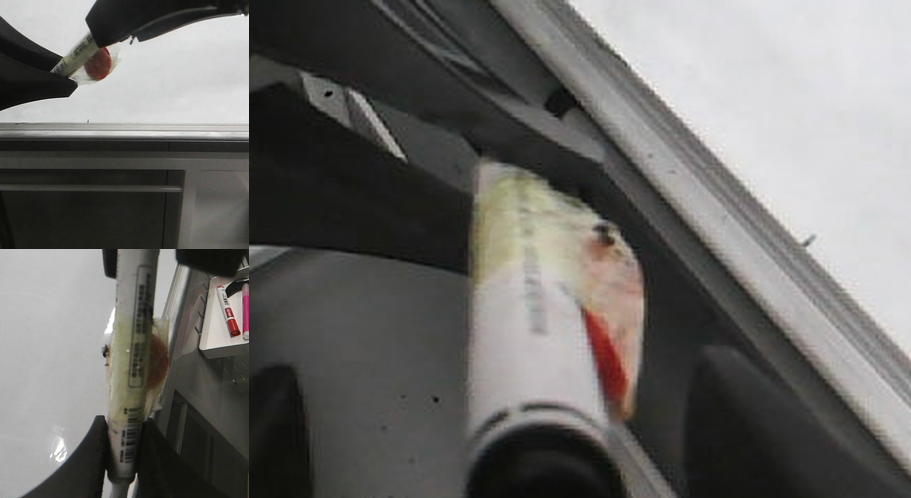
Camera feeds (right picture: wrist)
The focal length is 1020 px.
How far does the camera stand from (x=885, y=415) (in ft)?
0.853

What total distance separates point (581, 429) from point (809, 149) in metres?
0.189

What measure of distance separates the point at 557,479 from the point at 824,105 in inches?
7.62

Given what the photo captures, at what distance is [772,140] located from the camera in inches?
11.01

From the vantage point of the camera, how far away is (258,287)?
1290 millimetres

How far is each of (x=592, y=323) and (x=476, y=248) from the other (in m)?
0.028

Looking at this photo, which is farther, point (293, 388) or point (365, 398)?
point (365, 398)

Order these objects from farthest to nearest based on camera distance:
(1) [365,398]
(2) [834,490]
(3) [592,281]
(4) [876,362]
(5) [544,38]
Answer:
1. (1) [365,398]
2. (5) [544,38]
3. (4) [876,362]
4. (3) [592,281]
5. (2) [834,490]

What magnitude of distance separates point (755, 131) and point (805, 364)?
6.4 centimetres

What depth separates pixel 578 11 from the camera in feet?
1.066

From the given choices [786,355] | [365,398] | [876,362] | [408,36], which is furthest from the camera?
[365,398]

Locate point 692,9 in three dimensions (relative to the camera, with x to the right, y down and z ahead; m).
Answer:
(0.032, -0.069, 0.292)

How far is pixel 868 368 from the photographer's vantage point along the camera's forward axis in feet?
0.866

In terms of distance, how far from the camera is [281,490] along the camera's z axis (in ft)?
0.328

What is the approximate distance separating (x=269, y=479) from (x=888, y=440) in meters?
0.195

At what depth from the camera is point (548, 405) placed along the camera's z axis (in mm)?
100

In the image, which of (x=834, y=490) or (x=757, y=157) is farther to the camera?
(x=757, y=157)

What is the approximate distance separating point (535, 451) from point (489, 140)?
8.7 centimetres

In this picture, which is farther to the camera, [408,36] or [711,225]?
[711,225]

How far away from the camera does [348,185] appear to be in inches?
6.91

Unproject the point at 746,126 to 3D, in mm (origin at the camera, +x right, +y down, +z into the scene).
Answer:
(46, -34, 284)

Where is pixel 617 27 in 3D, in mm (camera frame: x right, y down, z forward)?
(12, -68, 313)

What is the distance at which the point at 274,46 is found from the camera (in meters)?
0.165
